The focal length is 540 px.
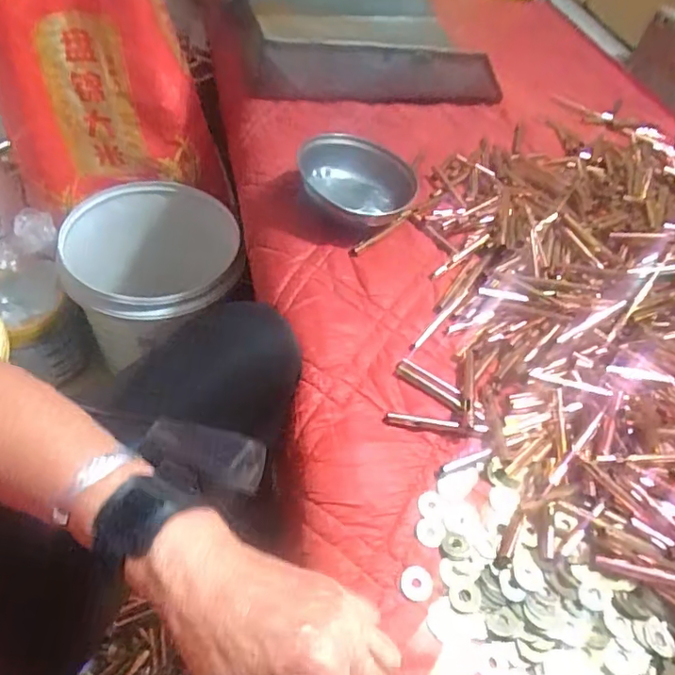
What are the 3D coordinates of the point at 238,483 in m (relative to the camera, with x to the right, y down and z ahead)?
(-0.056, 0.082, 0.301)

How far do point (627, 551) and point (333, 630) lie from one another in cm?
26.8

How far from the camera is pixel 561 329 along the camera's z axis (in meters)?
0.538

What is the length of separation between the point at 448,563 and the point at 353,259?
32.6 cm

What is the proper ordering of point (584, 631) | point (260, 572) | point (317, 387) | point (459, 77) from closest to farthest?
point (260, 572)
point (584, 631)
point (317, 387)
point (459, 77)

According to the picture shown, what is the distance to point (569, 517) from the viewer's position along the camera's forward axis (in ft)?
1.430

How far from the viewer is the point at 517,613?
0.382 metres

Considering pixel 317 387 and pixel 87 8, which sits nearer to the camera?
pixel 317 387

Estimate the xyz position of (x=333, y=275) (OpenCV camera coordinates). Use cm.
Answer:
(-0.5, -6.6, 57.5)

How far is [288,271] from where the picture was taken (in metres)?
0.578

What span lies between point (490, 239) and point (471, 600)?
393mm

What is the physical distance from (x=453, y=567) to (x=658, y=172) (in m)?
0.628

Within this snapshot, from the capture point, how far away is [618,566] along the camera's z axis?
40.4 centimetres

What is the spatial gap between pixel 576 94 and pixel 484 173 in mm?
412

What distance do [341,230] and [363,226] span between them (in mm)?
27

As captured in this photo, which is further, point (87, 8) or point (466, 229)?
point (87, 8)

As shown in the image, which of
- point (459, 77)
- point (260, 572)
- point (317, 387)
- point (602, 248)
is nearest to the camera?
point (260, 572)

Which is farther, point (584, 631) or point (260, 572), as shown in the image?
point (584, 631)

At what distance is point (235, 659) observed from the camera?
241 millimetres

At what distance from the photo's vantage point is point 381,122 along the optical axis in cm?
87.6

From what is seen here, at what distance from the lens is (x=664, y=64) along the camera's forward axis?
98.4 centimetres

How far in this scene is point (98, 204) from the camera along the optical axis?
94.6cm

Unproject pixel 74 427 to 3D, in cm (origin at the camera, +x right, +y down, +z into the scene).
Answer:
(-15.7, 5.4, 31.9)
